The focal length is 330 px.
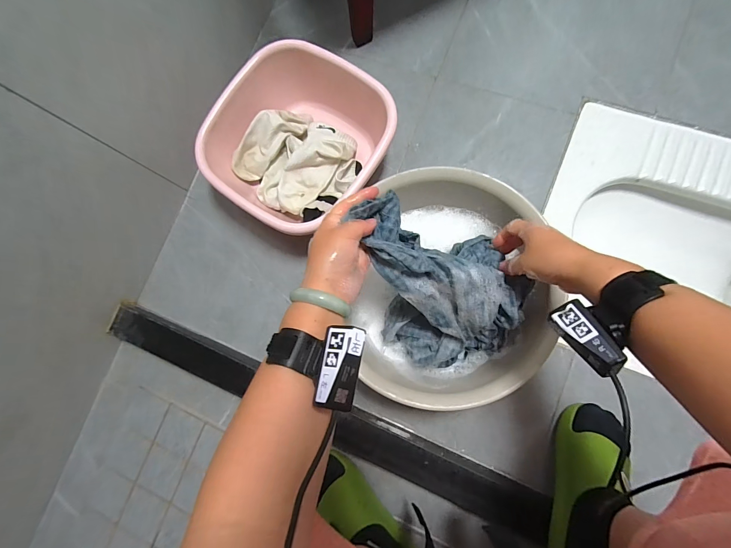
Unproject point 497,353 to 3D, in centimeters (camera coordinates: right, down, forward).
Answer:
(20.4, 12.3, 51.7)

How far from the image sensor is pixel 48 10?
411mm

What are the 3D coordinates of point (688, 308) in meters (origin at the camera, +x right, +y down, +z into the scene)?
(0.248, 0.026, 0.257)

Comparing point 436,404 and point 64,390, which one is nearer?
point 436,404

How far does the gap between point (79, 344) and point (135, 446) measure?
215 mm

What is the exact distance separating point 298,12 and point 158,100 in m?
0.373

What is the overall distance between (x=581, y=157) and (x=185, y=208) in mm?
769

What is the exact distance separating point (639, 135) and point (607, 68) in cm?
14.0

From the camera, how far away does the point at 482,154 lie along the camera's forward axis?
24.77 inches

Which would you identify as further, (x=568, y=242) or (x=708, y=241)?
(x=708, y=241)

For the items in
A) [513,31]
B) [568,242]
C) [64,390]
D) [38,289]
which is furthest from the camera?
[513,31]

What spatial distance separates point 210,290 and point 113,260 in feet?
0.550

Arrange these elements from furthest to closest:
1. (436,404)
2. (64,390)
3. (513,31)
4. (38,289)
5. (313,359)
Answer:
1. (513,31)
2. (64,390)
3. (38,289)
4. (436,404)
5. (313,359)

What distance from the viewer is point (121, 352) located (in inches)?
26.02

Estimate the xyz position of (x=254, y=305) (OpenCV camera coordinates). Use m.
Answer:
(-0.214, 0.062, 0.645)

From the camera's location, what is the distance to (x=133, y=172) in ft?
1.905

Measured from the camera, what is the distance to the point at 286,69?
0.603 m

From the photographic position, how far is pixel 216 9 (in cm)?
61.3

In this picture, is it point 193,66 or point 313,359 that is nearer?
point 313,359

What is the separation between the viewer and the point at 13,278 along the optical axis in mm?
479

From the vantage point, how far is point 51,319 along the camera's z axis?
0.534m

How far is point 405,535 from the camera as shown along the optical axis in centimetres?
52.0

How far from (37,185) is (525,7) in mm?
889
